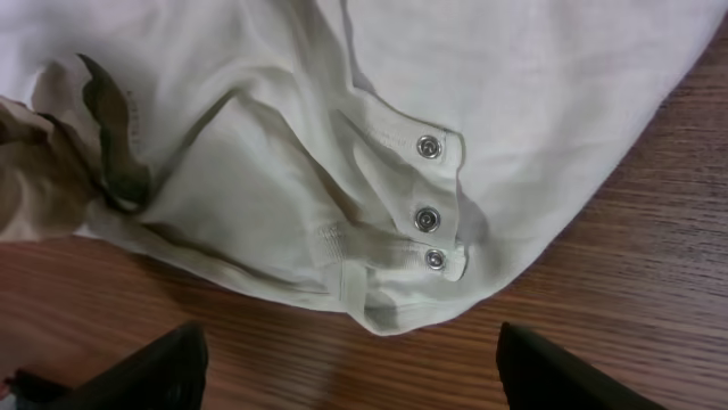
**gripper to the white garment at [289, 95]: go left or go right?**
left

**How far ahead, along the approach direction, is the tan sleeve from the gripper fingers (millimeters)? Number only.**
124

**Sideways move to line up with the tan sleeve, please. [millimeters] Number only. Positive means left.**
183

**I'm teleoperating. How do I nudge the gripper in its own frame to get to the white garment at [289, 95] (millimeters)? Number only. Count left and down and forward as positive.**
31, -48, 89

